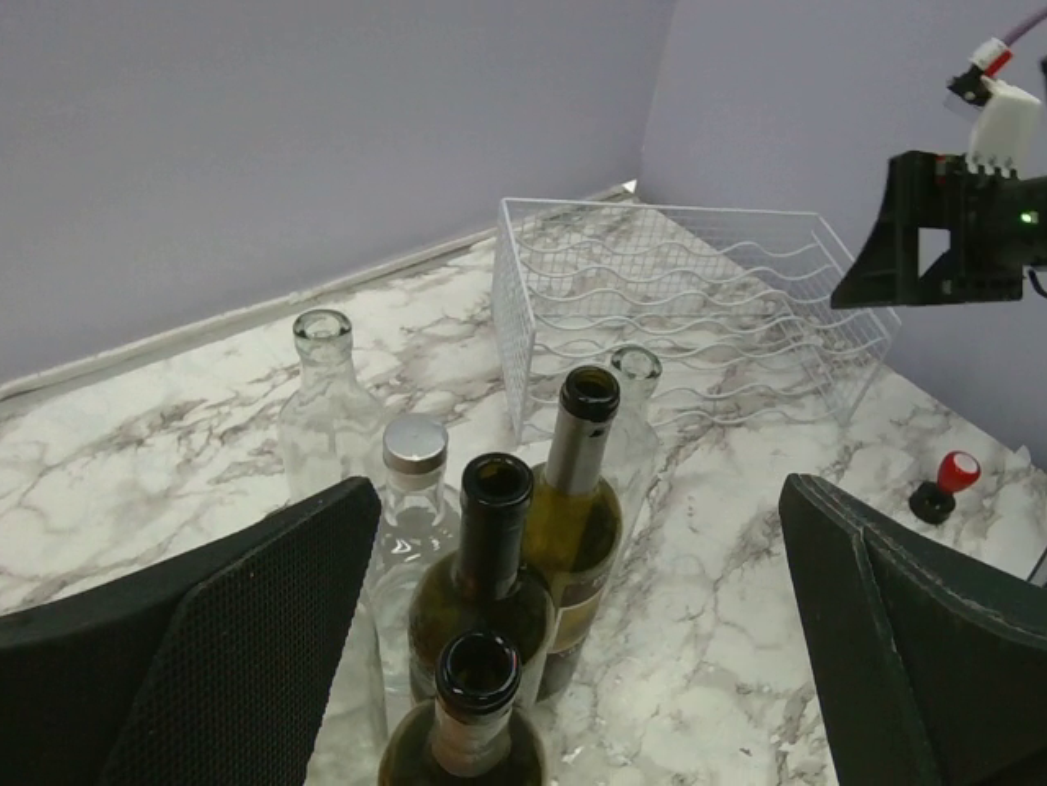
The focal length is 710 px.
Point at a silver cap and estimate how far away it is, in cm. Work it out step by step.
Location: (414, 434)
Opposite edges: (383, 444), (447, 444)
Span in the image = 447 - 383 = 64 px
Actual span ~ 3.2 cm
Distance = focal length * actual span / span in the image = 710 * 3.2 / 64 = 35.5 cm
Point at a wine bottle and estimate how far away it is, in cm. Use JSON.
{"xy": [476, 593], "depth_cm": 32.4}
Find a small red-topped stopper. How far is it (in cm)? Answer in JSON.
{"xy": [959, 470], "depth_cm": 67.2}
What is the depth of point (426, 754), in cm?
27.2
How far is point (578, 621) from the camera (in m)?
0.432
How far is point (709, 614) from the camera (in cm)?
59.3
